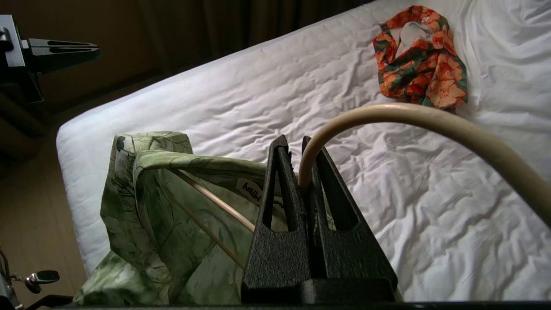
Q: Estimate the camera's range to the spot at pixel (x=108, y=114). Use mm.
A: 773 mm
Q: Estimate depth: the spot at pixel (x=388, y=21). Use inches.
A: 39.2 in
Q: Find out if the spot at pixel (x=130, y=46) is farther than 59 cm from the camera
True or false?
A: True
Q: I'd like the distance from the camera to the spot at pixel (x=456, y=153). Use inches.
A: 30.6 in
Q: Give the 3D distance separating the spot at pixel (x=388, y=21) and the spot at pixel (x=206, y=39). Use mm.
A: 1054 mm
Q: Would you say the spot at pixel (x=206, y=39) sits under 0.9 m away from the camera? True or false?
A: False
